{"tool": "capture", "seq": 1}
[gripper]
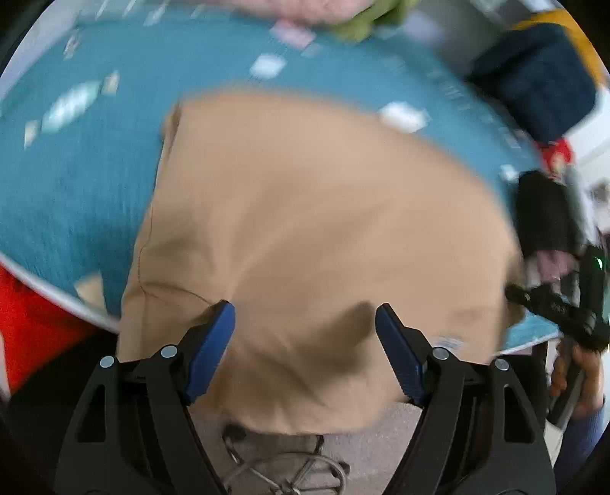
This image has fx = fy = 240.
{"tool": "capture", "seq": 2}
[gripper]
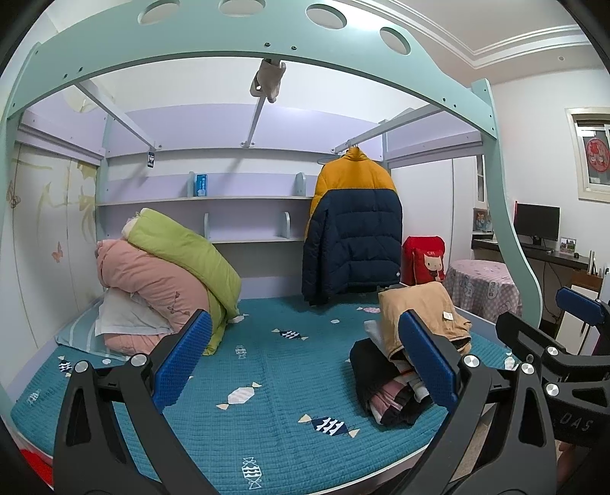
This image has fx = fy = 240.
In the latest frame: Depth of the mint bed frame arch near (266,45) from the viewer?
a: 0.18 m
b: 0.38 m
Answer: b
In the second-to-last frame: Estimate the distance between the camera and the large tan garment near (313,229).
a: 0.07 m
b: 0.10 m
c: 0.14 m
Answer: c
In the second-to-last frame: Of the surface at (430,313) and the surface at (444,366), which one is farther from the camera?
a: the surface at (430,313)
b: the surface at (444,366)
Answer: a
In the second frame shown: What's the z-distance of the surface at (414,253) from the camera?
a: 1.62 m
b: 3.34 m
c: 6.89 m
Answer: a
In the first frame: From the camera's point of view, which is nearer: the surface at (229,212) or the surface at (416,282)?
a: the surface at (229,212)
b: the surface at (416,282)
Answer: a
